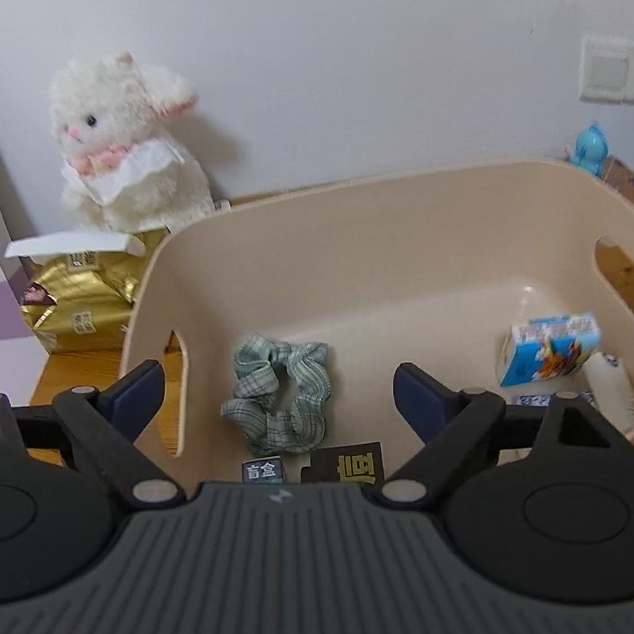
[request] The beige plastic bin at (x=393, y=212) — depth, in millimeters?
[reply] 282 millimeters
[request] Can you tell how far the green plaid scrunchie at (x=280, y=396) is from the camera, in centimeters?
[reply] 27.1 centimeters
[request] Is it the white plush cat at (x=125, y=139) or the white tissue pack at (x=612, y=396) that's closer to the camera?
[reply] The white tissue pack
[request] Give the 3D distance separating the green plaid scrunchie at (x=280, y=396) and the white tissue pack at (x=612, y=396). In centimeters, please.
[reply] 22.2 centimeters
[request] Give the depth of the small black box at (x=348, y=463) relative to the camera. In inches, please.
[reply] 9.0 inches
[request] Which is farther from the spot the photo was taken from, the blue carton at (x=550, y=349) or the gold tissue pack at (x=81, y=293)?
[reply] The gold tissue pack
